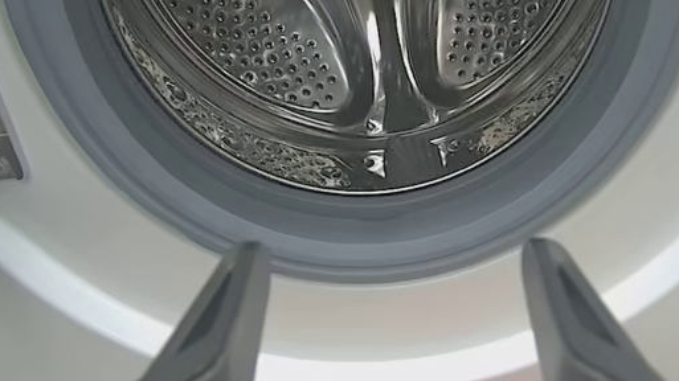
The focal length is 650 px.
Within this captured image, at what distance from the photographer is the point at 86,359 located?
337 mm

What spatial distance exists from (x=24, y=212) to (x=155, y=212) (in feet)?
0.196

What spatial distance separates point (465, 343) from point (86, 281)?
19.6 centimetres

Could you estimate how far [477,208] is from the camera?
1.000ft

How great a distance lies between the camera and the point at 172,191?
30.4 centimetres

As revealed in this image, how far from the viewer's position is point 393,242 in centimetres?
32.0

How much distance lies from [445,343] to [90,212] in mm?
191

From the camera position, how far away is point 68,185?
29.9cm

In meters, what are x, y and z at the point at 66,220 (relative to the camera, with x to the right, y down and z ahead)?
(-0.126, 0.015, 0.306)

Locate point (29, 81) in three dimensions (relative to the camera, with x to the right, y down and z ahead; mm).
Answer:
(-129, -45, 276)

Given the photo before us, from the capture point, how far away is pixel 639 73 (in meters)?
0.268

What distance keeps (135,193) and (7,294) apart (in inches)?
3.20

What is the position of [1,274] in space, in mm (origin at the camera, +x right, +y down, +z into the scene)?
(-156, 40, 306)

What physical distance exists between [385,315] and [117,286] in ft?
0.447

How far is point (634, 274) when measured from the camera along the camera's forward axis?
12.29 inches

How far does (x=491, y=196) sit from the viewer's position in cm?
30.3

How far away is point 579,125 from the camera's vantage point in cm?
28.3
